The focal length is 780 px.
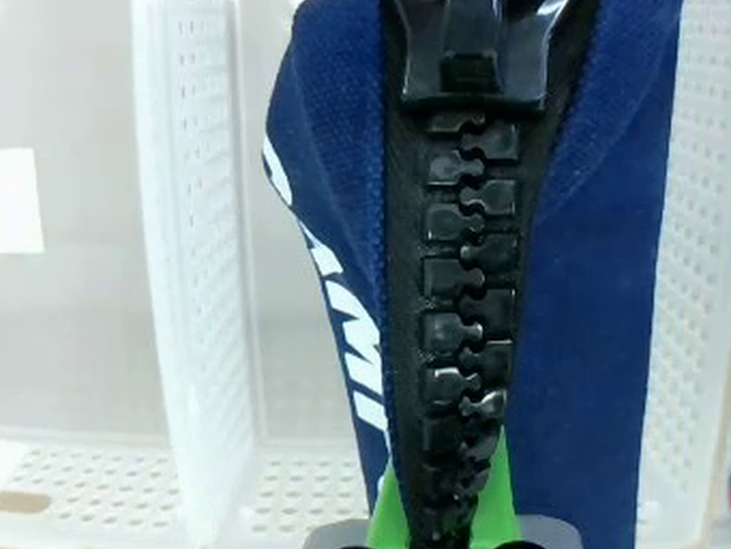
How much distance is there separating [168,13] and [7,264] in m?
0.172

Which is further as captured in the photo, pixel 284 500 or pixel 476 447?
pixel 284 500

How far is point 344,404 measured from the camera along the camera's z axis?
369 millimetres

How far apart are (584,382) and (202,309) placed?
19.6cm

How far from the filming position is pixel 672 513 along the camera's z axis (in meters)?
0.312

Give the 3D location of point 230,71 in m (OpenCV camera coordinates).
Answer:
(-0.059, -0.086, 0.323)

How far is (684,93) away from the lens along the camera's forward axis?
300mm

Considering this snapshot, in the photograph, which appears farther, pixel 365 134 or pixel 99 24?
pixel 99 24

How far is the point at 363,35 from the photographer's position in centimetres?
11.0

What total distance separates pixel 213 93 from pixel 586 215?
22.0 cm

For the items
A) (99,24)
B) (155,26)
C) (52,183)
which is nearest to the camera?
(155,26)

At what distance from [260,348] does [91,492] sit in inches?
4.30

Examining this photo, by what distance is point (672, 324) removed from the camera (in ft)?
1.055

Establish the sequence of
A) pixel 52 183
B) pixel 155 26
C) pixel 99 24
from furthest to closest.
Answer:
pixel 52 183 > pixel 99 24 > pixel 155 26

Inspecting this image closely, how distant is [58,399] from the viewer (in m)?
0.379

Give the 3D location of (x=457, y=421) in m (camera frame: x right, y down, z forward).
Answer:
(0.013, 0.021, 0.108)

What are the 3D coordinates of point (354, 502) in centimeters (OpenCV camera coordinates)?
(-0.6, 10.2, 33.9)

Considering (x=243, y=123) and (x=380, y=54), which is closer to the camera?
(x=380, y=54)

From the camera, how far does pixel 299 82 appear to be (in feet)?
0.374

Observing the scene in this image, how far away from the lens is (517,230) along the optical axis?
100 millimetres

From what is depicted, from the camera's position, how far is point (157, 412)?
1.237ft

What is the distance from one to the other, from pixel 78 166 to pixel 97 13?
7.0 cm

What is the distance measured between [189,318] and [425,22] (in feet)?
0.690
